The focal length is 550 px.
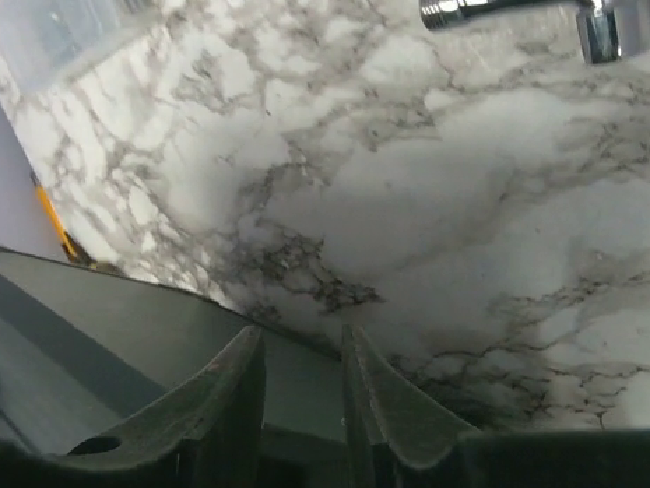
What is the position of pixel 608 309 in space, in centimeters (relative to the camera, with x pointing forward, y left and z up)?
(24.8, -12.9, -3.0)

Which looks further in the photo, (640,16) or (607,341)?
(607,341)

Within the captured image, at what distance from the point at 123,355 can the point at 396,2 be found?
194mm

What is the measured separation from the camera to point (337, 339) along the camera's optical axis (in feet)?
1.33

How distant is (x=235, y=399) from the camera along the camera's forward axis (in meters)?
0.10

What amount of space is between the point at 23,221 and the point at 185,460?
31.40 inches

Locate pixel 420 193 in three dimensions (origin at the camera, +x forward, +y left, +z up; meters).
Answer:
(0.294, -0.051, 0.027)

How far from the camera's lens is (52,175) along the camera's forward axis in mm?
673

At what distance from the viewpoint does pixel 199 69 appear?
0.38m

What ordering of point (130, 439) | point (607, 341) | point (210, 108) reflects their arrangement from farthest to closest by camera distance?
1. point (210, 108)
2. point (607, 341)
3. point (130, 439)

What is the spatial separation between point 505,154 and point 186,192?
291 mm

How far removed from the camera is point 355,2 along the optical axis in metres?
0.27

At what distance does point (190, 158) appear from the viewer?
0.43 metres

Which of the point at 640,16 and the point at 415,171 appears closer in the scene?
the point at 640,16

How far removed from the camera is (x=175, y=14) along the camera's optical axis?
0.37 m

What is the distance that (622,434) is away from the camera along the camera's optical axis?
0.109 feet

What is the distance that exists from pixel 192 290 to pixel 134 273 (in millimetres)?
127

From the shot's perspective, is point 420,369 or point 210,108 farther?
point 210,108

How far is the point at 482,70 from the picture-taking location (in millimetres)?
240

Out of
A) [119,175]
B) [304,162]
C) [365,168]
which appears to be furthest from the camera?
[119,175]

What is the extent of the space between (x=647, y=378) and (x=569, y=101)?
0.13 metres

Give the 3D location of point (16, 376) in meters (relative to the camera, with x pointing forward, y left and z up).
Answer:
(0.208, 0.119, -0.051)

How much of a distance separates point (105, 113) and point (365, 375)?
18.65 inches
